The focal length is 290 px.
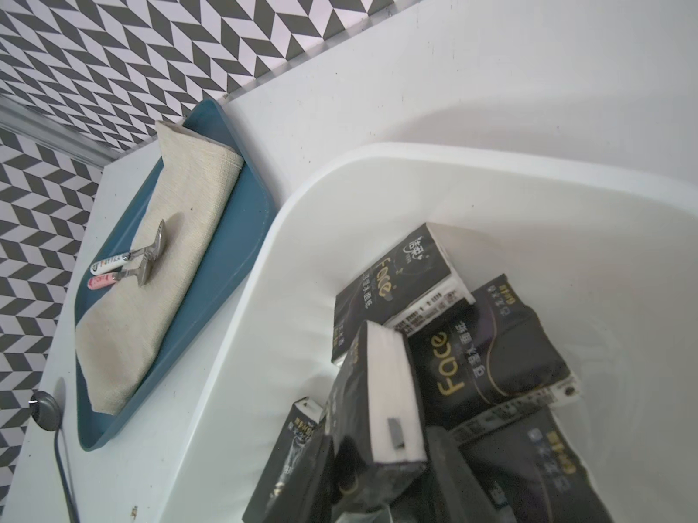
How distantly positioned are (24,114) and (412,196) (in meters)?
0.618

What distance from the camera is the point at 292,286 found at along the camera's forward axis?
146mm

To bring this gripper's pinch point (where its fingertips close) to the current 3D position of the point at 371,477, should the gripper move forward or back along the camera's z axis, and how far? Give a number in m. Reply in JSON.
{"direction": "back", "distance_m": 0.028}

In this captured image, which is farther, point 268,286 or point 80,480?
point 80,480

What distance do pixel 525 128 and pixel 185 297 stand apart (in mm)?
281

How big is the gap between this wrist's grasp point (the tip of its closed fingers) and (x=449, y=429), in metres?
0.029

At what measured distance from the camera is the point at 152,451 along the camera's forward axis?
0.246 m

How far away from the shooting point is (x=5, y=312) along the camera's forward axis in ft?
1.451

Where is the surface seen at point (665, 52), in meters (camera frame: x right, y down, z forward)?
(0.138, -0.085, 0.130)

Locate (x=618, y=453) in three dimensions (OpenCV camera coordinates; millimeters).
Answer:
(95, 63, 101)

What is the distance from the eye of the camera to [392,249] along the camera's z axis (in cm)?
13.8

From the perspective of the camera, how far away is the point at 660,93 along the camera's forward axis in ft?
0.415

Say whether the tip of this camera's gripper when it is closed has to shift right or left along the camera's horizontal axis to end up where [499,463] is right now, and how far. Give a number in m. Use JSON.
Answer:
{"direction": "right", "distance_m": 0.039}

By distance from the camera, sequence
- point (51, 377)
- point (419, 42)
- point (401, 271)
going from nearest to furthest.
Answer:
point (401, 271), point (419, 42), point (51, 377)

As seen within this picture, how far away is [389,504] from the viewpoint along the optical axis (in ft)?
0.250

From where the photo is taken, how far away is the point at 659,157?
0.121 m

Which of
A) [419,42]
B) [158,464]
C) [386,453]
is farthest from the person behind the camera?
[158,464]

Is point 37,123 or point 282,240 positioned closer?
point 282,240

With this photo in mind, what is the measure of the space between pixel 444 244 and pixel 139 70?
0.374 m

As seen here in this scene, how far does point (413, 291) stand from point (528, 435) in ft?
0.176

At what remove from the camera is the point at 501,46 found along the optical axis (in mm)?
170

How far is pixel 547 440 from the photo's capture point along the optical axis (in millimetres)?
80

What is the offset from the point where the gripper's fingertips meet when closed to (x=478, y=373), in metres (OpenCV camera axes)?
(0.038, -0.018, 0.005)

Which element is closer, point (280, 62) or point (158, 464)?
point (158, 464)

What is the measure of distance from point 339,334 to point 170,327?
212 millimetres

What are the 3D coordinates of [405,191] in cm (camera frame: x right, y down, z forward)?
(2.3, -2.6, 12.0)

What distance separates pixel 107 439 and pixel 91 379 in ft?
0.181
